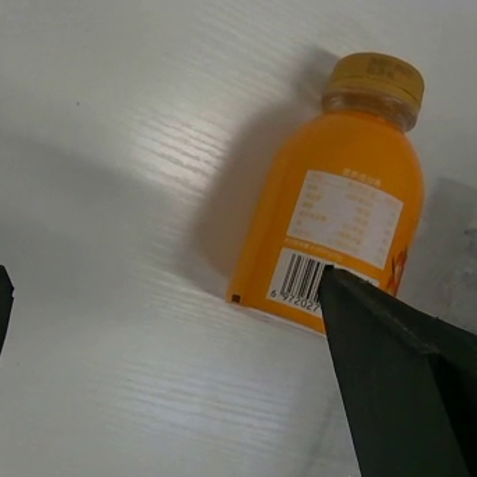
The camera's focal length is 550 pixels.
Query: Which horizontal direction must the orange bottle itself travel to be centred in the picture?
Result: Left
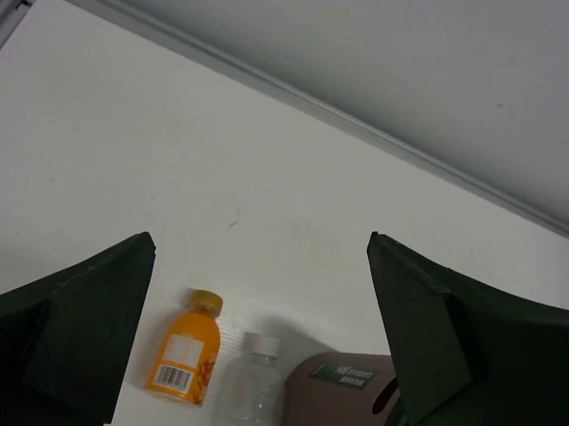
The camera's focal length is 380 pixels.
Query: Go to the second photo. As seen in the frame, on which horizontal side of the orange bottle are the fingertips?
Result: Right
